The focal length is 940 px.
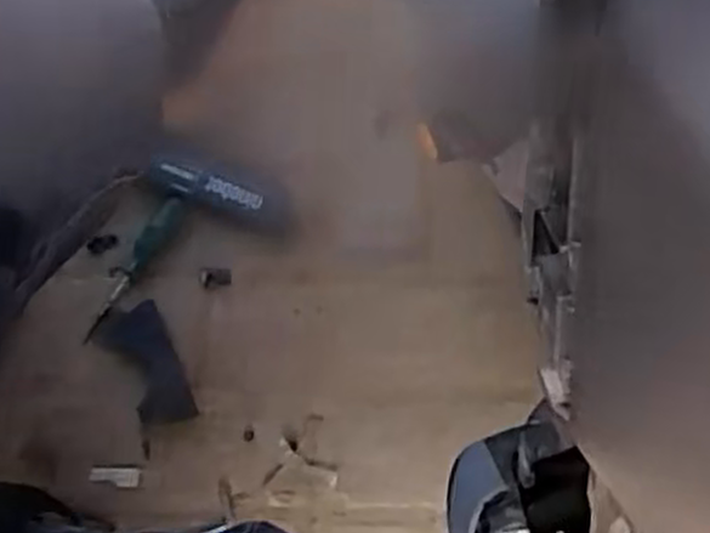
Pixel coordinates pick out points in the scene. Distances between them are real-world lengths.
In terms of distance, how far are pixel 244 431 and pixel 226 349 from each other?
0.238 feet

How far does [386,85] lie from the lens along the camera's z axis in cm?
85.8

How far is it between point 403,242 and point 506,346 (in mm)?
127

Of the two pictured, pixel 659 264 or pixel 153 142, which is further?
pixel 153 142

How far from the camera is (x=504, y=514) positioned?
0.504 metres

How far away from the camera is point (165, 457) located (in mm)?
780

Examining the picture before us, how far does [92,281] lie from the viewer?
819mm

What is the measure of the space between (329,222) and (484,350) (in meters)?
0.174

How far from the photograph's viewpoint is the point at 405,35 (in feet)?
2.823

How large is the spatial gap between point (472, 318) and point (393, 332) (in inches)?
2.73

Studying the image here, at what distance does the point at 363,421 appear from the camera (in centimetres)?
78.8

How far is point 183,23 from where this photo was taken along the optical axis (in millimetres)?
880

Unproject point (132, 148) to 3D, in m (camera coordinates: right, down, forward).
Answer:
(-0.200, -0.106, 0.847)

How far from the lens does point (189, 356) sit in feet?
2.658

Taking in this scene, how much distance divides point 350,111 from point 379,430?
28.8 cm

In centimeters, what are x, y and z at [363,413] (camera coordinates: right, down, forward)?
(0.7, 12.2, 78.9)

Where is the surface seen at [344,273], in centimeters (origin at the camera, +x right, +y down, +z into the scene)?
(-1.0, 0.6, 82.7)

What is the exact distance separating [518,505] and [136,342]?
41.3 cm

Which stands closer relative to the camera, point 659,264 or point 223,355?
point 659,264

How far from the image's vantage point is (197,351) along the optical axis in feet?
2.665
